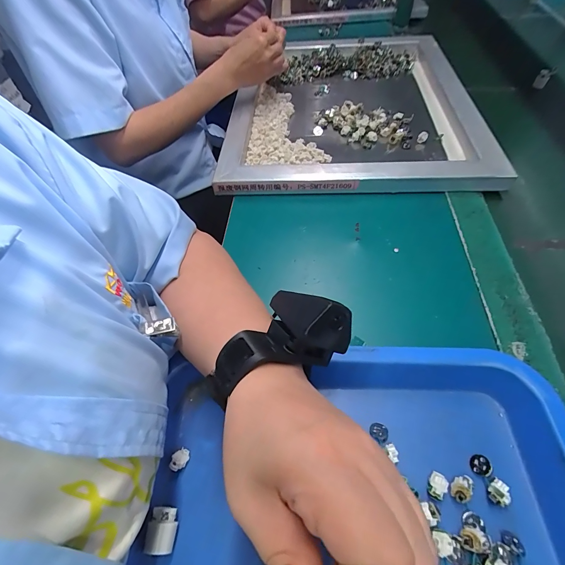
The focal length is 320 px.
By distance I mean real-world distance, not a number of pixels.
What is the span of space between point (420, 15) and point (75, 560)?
133.0 cm

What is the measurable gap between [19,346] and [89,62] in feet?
1.554

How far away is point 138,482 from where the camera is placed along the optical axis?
17.8 cm

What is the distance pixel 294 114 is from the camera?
599mm

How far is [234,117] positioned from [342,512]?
1.992 feet

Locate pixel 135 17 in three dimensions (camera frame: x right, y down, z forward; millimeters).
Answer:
(-232, -418, 500)

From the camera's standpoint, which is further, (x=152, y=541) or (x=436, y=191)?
(x=436, y=191)

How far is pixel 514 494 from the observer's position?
248 mm

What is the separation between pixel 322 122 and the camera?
1.854ft

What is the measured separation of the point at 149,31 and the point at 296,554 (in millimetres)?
700

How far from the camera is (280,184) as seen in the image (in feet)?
1.492

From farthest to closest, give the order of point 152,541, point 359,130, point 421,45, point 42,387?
point 421,45
point 359,130
point 152,541
point 42,387

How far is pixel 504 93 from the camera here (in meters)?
0.666

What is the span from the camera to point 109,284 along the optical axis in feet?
0.710

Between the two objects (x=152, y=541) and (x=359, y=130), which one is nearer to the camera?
(x=152, y=541)

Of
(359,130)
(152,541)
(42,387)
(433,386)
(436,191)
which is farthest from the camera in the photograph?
(359,130)

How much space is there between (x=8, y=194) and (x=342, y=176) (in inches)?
14.73

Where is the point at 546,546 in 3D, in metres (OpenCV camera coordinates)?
(0.191, 0.191, 0.229)

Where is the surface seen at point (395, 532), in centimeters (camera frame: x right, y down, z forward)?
(3.6, 8.0, 10.2)

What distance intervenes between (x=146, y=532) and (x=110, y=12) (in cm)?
64.6

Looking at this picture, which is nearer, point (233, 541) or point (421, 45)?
point (233, 541)

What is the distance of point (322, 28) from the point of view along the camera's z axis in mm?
864

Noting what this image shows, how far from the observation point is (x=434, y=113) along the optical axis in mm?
570
